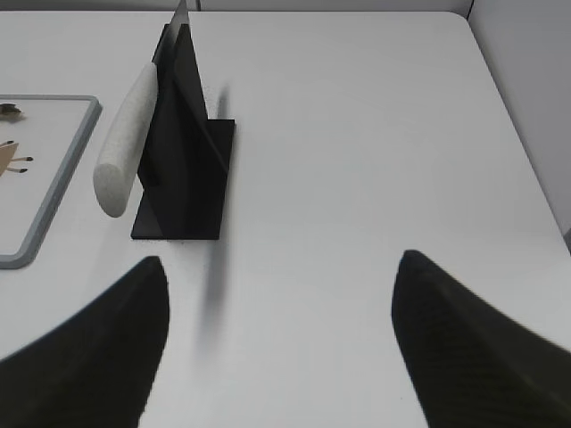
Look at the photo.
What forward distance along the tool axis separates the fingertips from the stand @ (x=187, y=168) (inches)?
Moving straight along its axis, the tool tip reaches the level of the stand @ (x=187, y=168) after 10.9 inches.

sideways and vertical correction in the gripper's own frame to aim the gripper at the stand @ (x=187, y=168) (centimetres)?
The alignment correction needed for the stand @ (x=187, y=168) in the gripper's own frame is 8.1 centimetres to the left and 6.8 centimetres down.

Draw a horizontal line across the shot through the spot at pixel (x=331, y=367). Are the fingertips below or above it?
In the shot, the fingertips are above the spot at pixel (x=331, y=367).

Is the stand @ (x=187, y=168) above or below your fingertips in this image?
The stand @ (x=187, y=168) appears above the fingertips in the image.

